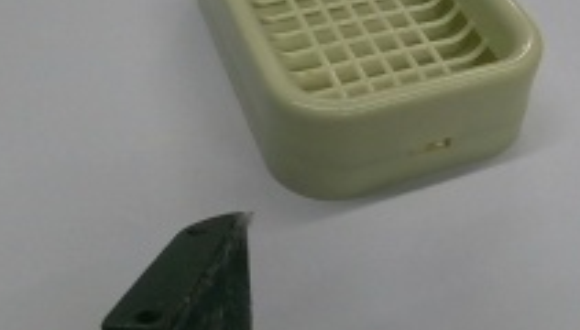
Tell me the distance between the camera and the surface at <81, 202>. Round it.

Approx. 0.18 metres

Distance of the soap dish near <366, 34> from the lens? Round it.

Approx. 0.20 metres

What depth does the camera see the surface at <553, 34> at? Round it.

Approx. 0.22 metres

distance from camera to the surface at <133, 166>? Round it.

Approx. 0.19 metres

What's the distance between the surface at <270, 89> and the soap dish near <366, 34>? Round it.

Approx. 0.05 metres

Which object has the greater depth, the surface at <270, 89> or the surface at <81, 169>?

The surface at <81, 169>

Can you tell how far the surface at <320, 292> is from the camera? Round it.

Approx. 0.16 metres

How far from the camera would you say the surface at <86, 224> is? Round it.

Approx. 0.17 metres

